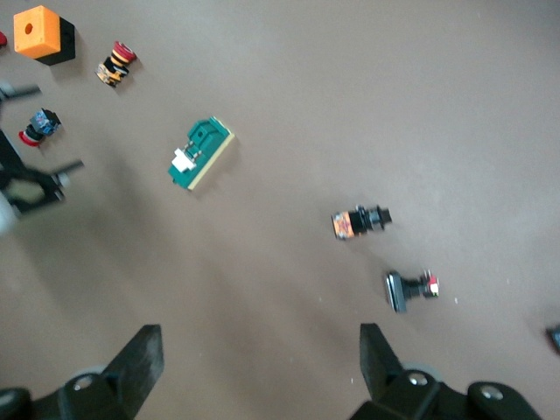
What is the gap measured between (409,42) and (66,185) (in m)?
0.67

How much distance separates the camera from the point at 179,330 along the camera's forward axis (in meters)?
0.58

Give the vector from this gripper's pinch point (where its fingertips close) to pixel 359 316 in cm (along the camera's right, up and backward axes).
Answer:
(12.0, -9.0, -31.8)

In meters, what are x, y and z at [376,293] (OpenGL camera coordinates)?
(0.133, -0.116, -0.475)

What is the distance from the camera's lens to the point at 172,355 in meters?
0.58

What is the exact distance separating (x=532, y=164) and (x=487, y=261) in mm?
132

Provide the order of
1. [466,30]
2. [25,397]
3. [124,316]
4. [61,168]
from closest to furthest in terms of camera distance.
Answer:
1. [25,397]
2. [466,30]
3. [124,316]
4. [61,168]

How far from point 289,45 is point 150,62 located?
0.27 m

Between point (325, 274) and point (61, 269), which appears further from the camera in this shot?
point (61, 269)

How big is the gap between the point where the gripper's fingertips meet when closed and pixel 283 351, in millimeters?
387

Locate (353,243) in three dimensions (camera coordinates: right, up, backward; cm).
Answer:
(10.3, -4.7, -48.7)

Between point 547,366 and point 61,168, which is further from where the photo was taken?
point 61,168

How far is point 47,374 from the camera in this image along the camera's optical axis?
26.85 inches

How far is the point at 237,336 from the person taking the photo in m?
0.54

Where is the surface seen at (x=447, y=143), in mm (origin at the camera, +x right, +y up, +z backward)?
(221, 90, -451)

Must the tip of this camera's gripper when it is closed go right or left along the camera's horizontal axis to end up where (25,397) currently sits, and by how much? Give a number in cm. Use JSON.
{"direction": "left", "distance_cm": 6.4}

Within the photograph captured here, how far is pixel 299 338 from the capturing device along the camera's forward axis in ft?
1.67

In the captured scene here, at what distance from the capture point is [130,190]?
2.044ft

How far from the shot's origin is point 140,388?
0.417ft

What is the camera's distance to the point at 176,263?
0.59m

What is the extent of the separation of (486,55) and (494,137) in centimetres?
10.9

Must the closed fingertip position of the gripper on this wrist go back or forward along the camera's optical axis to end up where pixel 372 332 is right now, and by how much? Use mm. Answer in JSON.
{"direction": "back", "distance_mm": 28}

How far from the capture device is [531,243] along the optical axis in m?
0.42

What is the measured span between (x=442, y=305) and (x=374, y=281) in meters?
0.09

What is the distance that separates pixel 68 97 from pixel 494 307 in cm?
83.3

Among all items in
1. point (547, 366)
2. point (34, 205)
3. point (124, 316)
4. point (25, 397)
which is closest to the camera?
point (25, 397)

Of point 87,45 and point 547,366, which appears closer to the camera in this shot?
point 547,366
